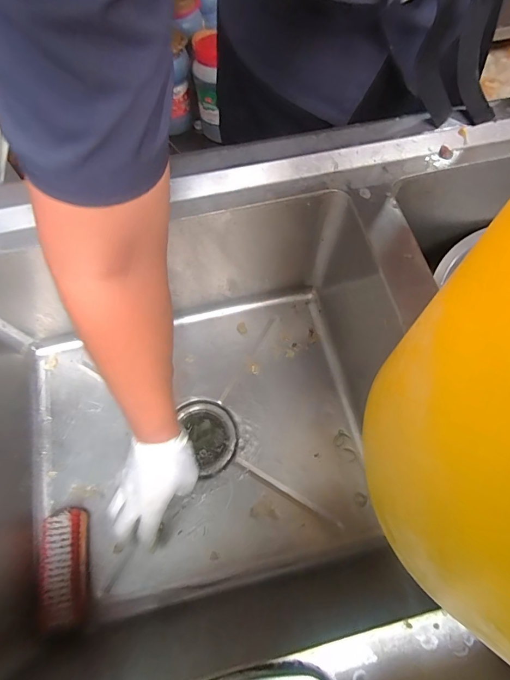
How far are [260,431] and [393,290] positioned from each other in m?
0.299

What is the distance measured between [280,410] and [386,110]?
46.6 cm

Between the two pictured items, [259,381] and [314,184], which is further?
[259,381]

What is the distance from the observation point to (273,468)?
1.801ft

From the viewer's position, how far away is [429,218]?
0.548m

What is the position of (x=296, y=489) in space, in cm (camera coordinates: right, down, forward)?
(6.0, 21.8, 54.2)

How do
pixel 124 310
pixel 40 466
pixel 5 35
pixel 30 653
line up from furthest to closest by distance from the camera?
1. pixel 40 466
2. pixel 30 653
3. pixel 124 310
4. pixel 5 35

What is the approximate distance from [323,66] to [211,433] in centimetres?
51.3

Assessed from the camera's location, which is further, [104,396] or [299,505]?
[104,396]

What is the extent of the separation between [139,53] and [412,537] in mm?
297

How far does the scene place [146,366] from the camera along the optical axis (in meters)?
0.352

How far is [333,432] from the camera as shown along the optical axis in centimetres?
57.4

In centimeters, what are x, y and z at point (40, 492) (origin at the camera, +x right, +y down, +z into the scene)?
(-30.4, 21.7, 52.7)

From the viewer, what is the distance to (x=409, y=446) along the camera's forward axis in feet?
0.641

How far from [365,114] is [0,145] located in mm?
754

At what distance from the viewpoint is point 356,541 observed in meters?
0.509

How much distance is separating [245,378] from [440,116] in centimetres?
44.1

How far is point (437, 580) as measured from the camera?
0.207 m

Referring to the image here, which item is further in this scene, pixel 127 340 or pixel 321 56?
pixel 321 56

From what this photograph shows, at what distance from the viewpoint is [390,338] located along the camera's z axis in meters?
0.607

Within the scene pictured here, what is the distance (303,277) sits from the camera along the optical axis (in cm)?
61.4

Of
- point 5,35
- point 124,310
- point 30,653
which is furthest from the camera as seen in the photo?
point 30,653

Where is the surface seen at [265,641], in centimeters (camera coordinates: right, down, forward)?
(1.3, 36.7, 45.3)
